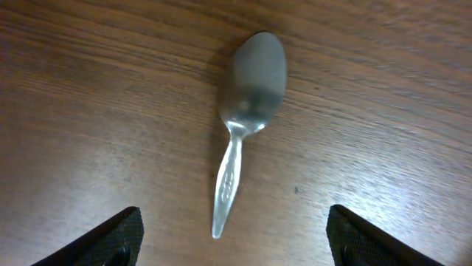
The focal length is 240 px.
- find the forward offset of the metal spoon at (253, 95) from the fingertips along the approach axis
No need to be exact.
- About 3 centimeters, forward only.
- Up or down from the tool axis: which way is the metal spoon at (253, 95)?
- It's up.
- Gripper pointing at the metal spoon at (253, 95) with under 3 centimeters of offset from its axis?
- No.
